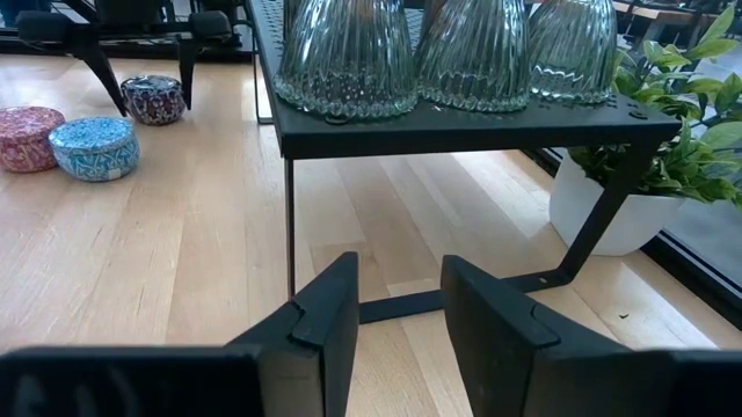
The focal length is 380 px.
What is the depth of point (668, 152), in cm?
26.2
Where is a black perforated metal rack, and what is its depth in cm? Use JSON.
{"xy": [438, 129], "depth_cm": 16.2}
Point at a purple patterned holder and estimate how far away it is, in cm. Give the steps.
Location: (151, 92)
Opposite edges: (148, 75), (158, 124)
Size in the image = √((158 − 148)² + (124 − 75)²) = 50 px
Actual size ≈ 5.5 cm
Depth = focal length × actual size ÷ size in the image = 380 × 5.5 ÷ 50 = 41.8 cm
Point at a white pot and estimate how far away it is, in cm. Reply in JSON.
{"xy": [647, 212], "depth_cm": 27.7}
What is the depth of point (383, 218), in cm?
33.1
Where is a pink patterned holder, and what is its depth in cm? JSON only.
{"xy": [27, 122], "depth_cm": 31.9}
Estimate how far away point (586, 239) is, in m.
0.259
